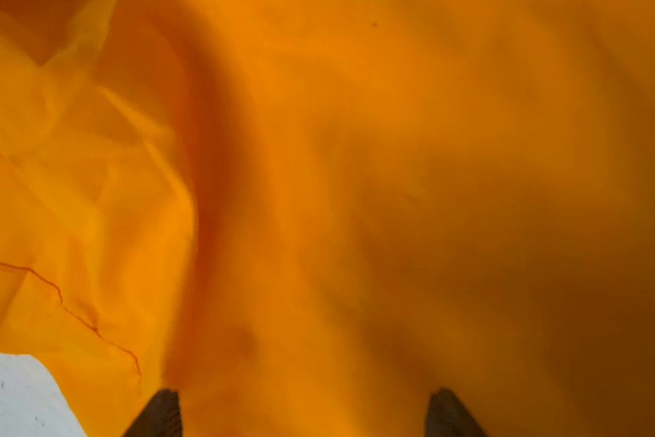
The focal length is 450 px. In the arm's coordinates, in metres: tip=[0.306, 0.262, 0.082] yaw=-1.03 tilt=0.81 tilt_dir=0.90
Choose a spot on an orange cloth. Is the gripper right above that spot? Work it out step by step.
Orange cloth: at (299, 88)
Where the gripper would land: (348, 376)
Error right in the image ≈ -0.012 m
Error up in the image ≈ 0.083 m
Image right, in the arm's axes = (cos(yaw), sin(yaw)) = (cos(-1.03), sin(-1.03)) = (0.515, -0.857)
Image up, in the arm's axes = (-sin(yaw), cos(yaw)) = (0.857, 0.515)
Move = error right · image right + error up · image up = -0.012 · (0.515, -0.857) + 0.083 · (0.857, 0.515) = (0.065, 0.053) m
New position = tip + move = (0.306, 0.262) + (0.065, 0.053) = (0.371, 0.315) m
Length of the move = √(0.065² + 0.053²) = 0.084 m
Lined up (within 0.02 m)? 0.084 ≥ 0.02, so no
